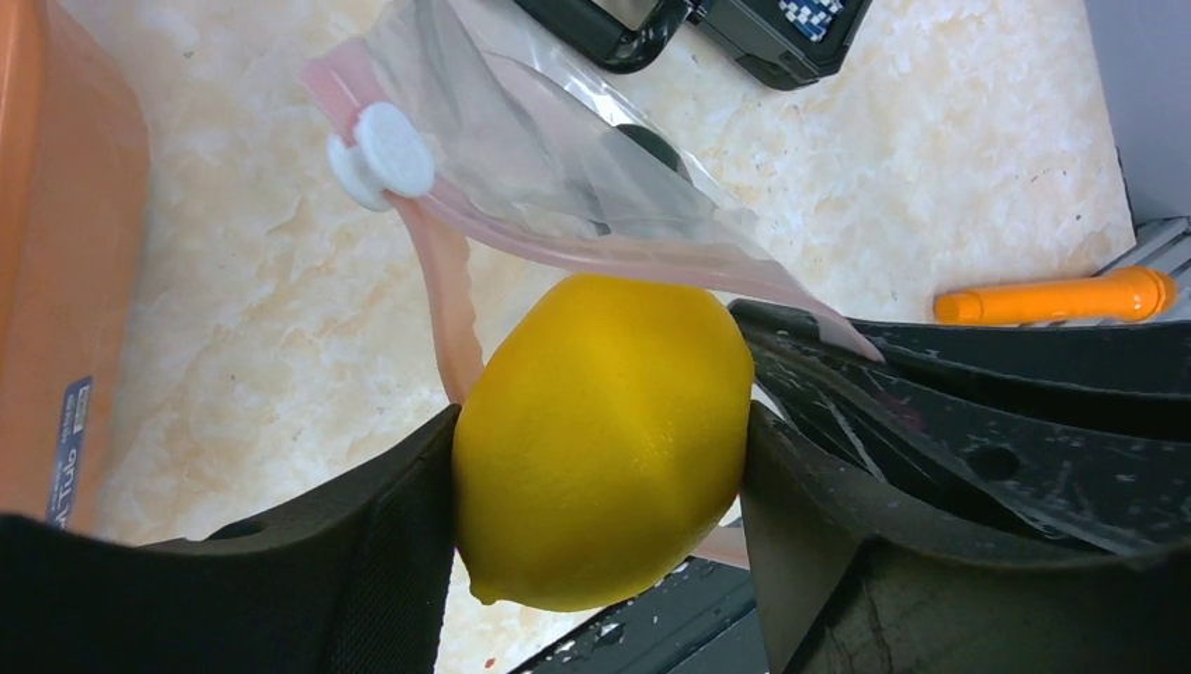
[INFO] grip width for the yellow lemon: 6 centimetres.
[INFO] camera depth of the yellow lemon: 11 centimetres.
